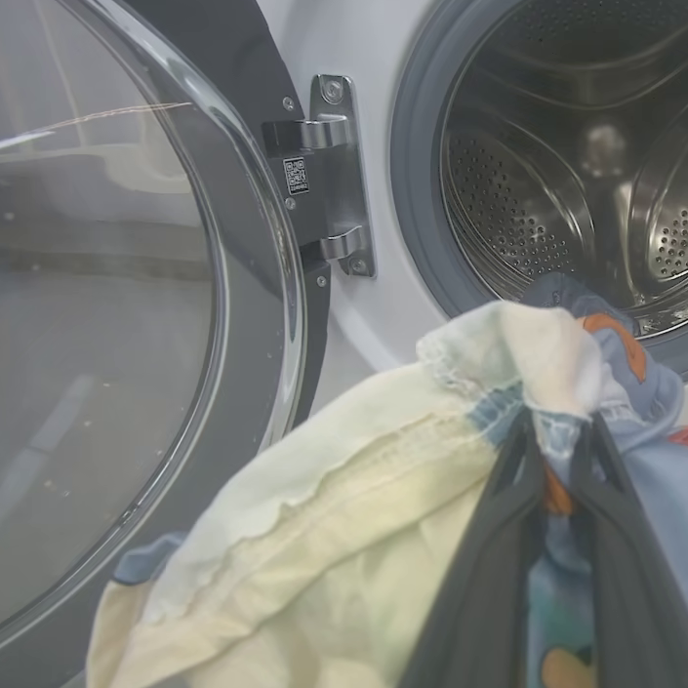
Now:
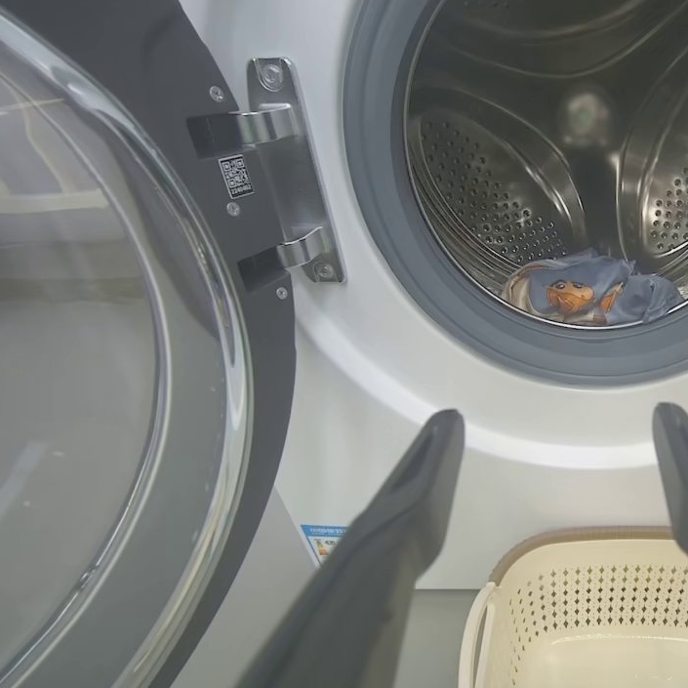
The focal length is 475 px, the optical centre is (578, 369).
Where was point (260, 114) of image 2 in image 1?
[320, 123]
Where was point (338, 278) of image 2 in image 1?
[369, 273]
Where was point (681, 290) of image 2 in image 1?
[679, 314]
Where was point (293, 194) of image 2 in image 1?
[339, 195]
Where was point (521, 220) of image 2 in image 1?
[535, 235]
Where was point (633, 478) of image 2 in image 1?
hidden
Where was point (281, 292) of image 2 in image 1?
[321, 280]
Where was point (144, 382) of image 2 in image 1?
[203, 345]
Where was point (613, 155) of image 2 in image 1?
[626, 184]
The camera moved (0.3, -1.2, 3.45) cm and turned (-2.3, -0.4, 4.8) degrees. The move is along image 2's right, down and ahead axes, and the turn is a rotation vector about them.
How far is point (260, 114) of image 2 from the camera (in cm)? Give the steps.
Same point in image 1: (320, 123)
Lens distortion: too large to triangulate
Depth ≈ 26.1 cm
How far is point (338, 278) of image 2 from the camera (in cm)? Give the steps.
Same point in image 1: (369, 273)
Lens distortion: small
Corrected for the turn = (369, 273) rotated by (2.3, 0.4, -4.8) degrees = (363, 271)
Shift in x = 363 - 338 = 25 px
Pixels from centre = 363 - 578 = -215 px
Depth = (focal length · move right - pixels from centre · move ahead) / shift = (475 · 0.3 - (-215) · 3.45) / 25 = (142.5 - (-741.75)) / 25 = 884.25 / 25 = 35.4 cm
